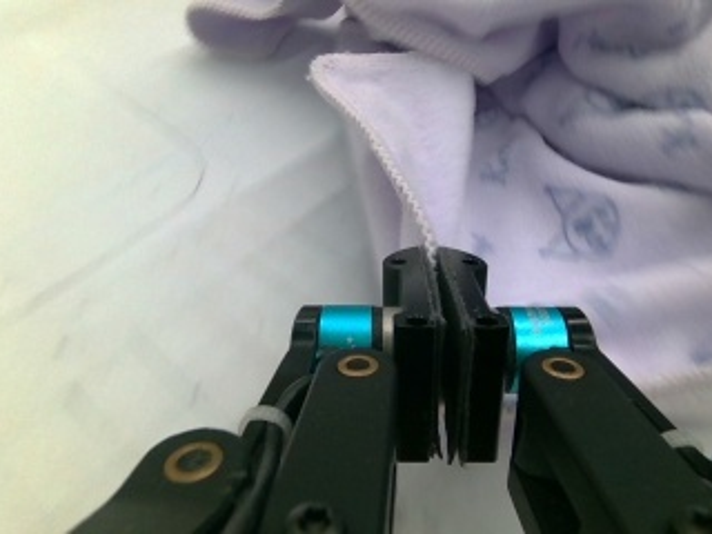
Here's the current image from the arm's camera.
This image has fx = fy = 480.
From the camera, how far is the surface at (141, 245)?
It's 15.8 cm away.
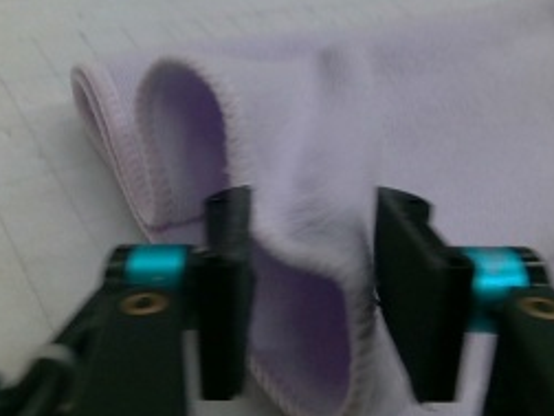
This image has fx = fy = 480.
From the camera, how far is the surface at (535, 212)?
It's 19.8 cm away.
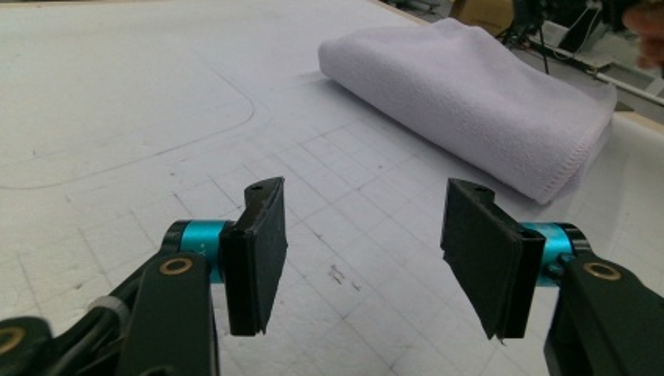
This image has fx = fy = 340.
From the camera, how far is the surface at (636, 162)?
It's 28.0 cm away.
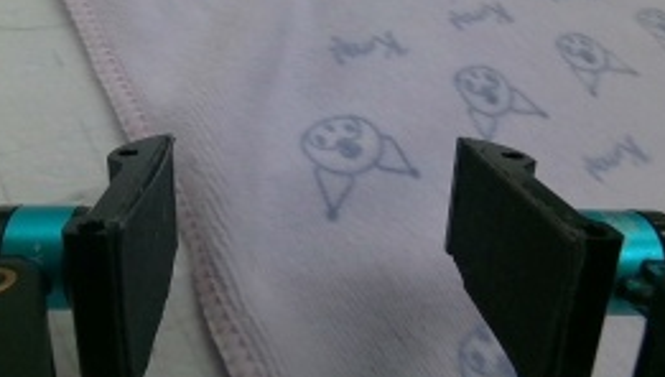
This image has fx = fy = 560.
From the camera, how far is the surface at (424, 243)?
It's 13.4 cm away.
